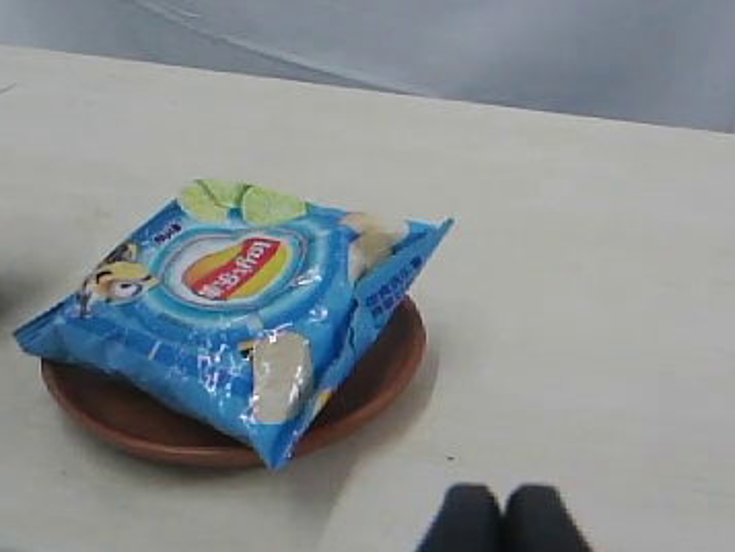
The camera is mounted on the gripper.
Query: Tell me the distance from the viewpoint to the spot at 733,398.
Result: 432 mm
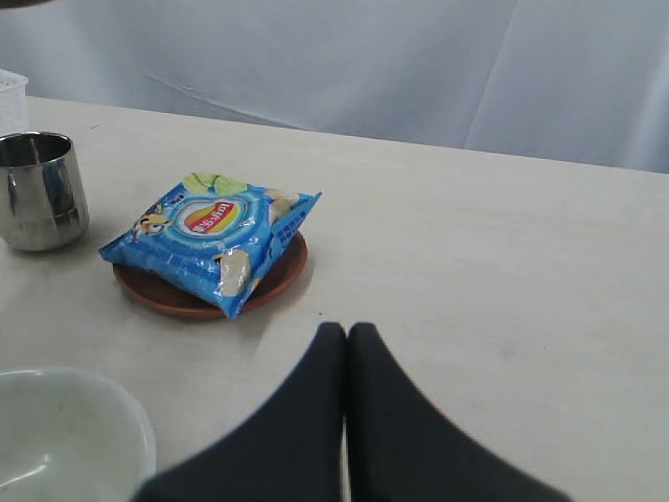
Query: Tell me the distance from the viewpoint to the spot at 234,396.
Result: 331 mm
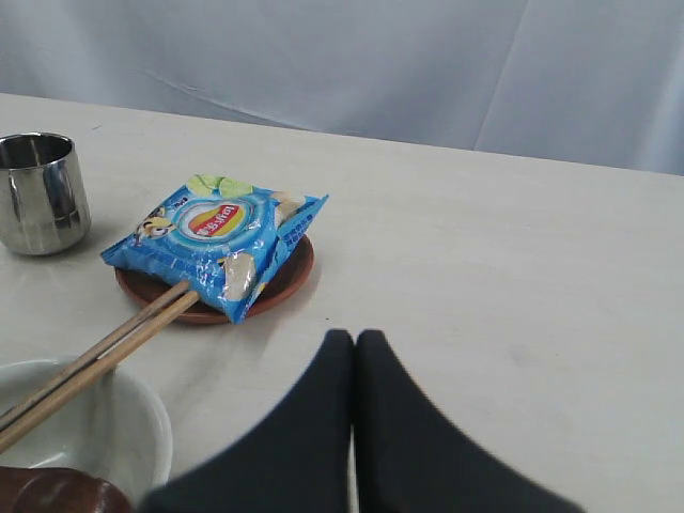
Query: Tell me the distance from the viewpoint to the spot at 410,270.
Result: 464 mm
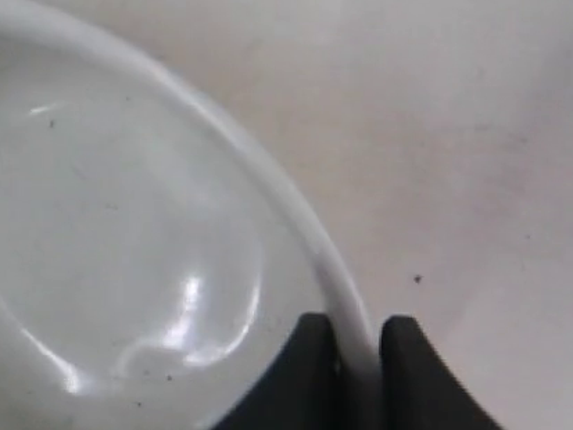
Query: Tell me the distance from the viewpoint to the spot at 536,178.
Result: 142 mm
